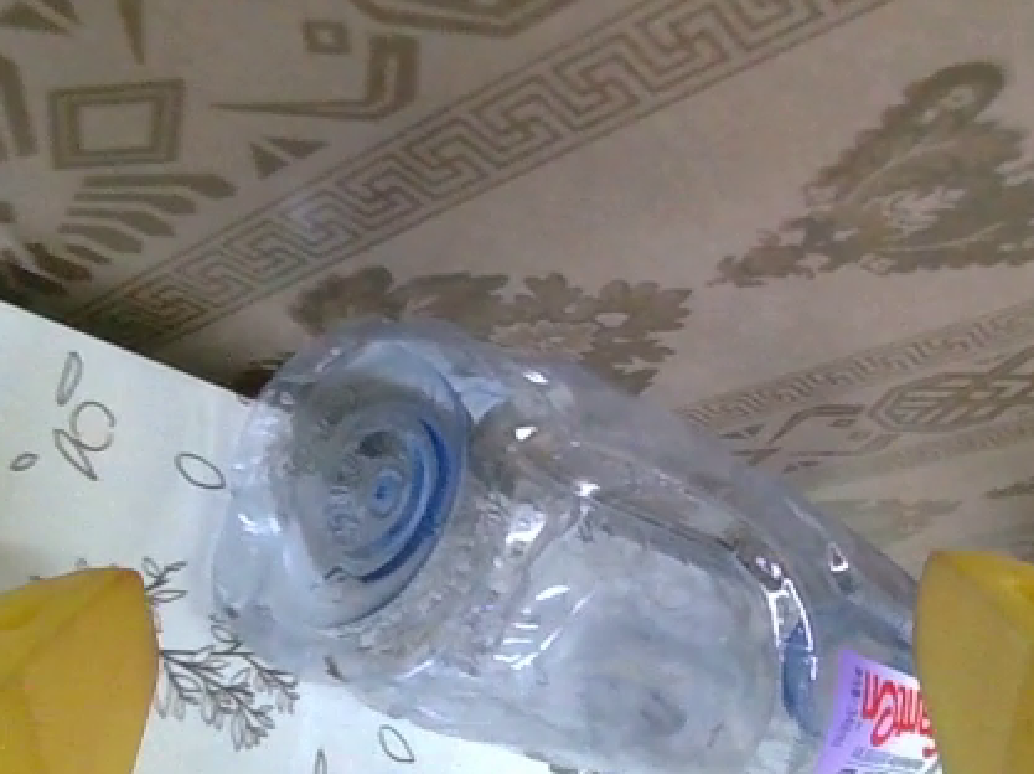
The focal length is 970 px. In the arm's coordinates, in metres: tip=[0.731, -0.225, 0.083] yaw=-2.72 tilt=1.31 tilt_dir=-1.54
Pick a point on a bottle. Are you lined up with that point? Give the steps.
Bottle: pixel (477, 537)
Where the gripper would land if it went straight down: (339, 652)
Gap right in the picture ≈ 0.007 m
Gap up in the picture ≈ 0.012 m
Picture right, in the arm's axes = (cos(yaw), sin(yaw)) = (cos(-2.72), sin(-2.72)) = (-0.912, -0.409)
Picture up, in the arm's axes = (-sin(yaw), cos(yaw)) = (0.409, -0.912)
Move = gap right · picture right + gap up · picture up = 0.007 · (-0.912, -0.409) + 0.012 · (0.409, -0.912) = (-0.001, -0.014) m
Target = tip + move = (0.731, -0.225) + (-0.001, -0.014) = (0.730, -0.239) m
Length of the move = √((-0.001)² + (-0.014)²) = 0.014 m
Lined up (within 0.02 m)? 0.014 < 0.02, so yes
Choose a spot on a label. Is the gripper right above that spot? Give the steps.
Label: pixel (879, 750)
Where the gripper would land if it went straight down: (339, 652)
Gap right in the picture ≈ 0.109 m
Gap up in the picture ≈ 0.003 m
Picture right, in the arm's axes = (cos(yaw), sin(yaw)) = (cos(-2.72), sin(-2.72)) = (-0.912, -0.409)
Picture up, in the arm's axes = (-sin(yaw), cos(yaw)) = (0.409, -0.912)
Move = gap right · picture right + gap up · picture up = 0.109 · (-0.912, -0.409) + 0.003 · (0.409, -0.912) = (-0.098, -0.047) m
Target = tip + move = (0.731, -0.225) + (-0.098, -0.047) = (0.633, -0.272) m
Length of the move = √((-0.098)² + (-0.047)²) = 0.109 m
Lined up (within 0.02 m)? 0.109 ≥ 0.02, so no
